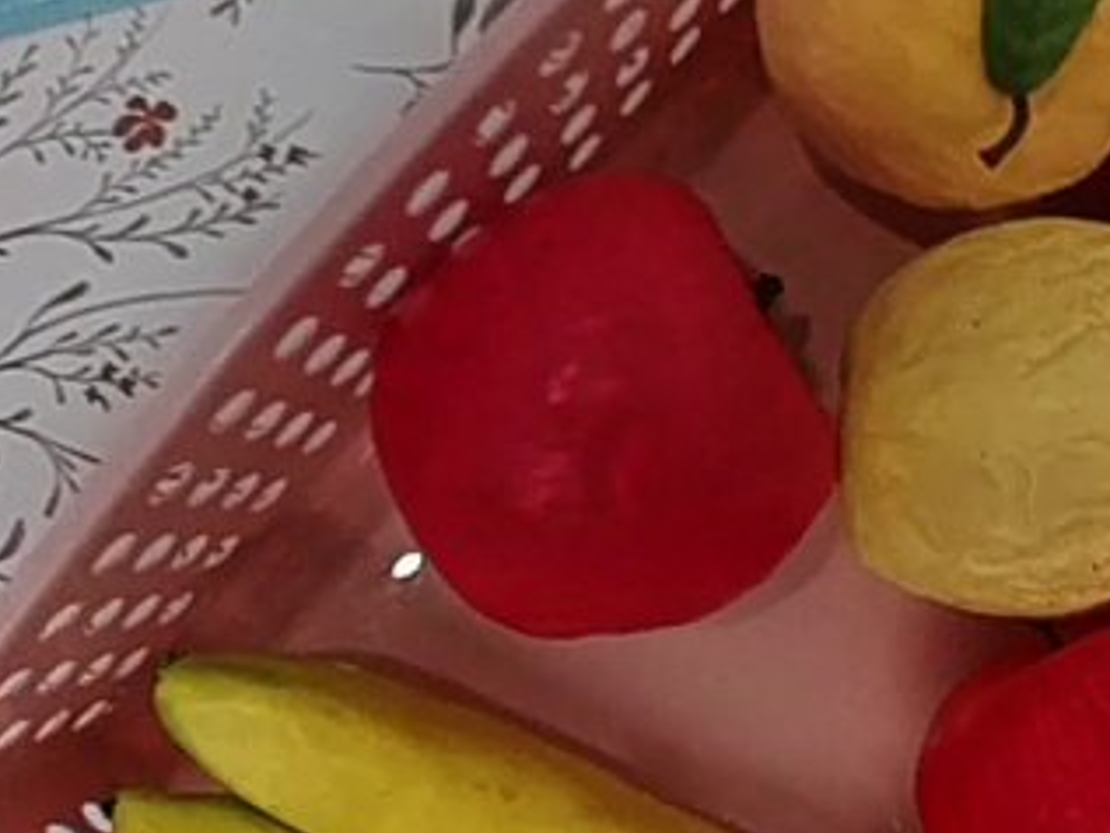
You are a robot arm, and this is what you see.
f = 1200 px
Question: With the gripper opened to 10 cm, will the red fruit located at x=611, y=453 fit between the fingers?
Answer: yes

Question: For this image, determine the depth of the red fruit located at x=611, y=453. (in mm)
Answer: about 173 mm

